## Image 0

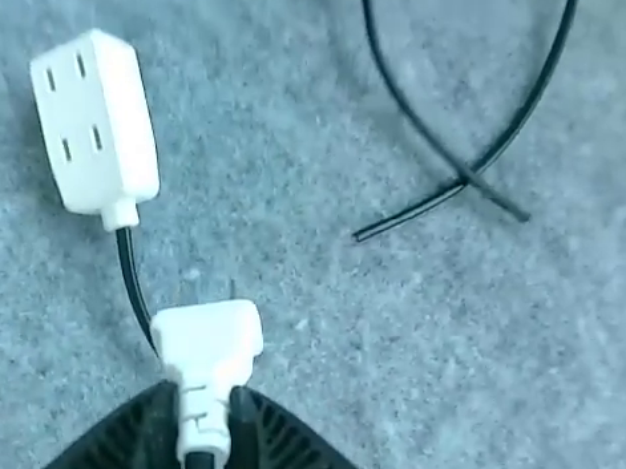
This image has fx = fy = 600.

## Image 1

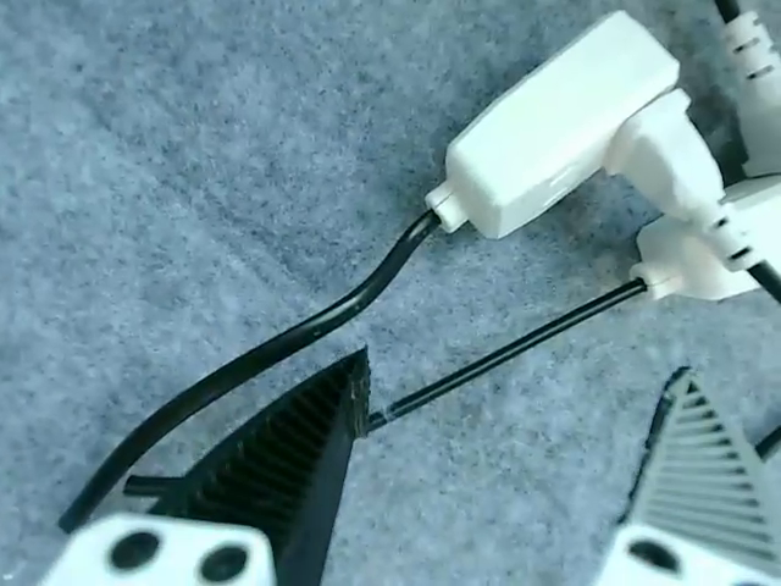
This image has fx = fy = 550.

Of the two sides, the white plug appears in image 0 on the left.
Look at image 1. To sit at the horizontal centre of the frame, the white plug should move left.
